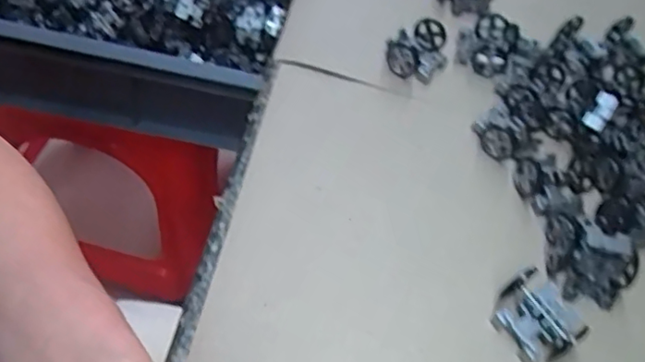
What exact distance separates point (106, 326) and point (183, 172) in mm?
515

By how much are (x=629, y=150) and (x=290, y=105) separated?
9.83 inches

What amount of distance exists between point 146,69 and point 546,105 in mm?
373

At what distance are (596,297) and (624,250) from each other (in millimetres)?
34

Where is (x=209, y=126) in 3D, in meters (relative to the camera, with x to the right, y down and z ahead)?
(-0.123, -0.060, 0.649)

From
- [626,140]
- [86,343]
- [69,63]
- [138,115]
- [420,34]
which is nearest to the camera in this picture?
[86,343]

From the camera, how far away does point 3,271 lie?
277mm

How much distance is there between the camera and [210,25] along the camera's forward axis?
0.70 m

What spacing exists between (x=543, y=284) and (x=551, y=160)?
100 millimetres

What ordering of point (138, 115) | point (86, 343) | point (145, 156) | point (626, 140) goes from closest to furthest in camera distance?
1. point (86, 343)
2. point (626, 140)
3. point (138, 115)
4. point (145, 156)

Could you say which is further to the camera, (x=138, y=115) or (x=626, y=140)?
(x=138, y=115)

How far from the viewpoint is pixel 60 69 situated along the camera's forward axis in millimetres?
609

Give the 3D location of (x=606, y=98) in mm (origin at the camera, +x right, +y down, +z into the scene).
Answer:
(200, -58, 415)

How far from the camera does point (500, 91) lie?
0.46 meters

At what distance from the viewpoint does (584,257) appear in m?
0.36

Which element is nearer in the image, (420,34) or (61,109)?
(420,34)

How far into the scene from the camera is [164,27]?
69.6cm

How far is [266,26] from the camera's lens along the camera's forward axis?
0.72m

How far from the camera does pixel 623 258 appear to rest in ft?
1.18

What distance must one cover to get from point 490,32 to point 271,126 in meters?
0.20

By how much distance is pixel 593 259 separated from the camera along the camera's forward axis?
355 millimetres

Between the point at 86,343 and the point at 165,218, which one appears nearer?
the point at 86,343

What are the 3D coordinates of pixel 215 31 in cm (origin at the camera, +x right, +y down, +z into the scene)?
(-12.8, -17.8, 71.7)
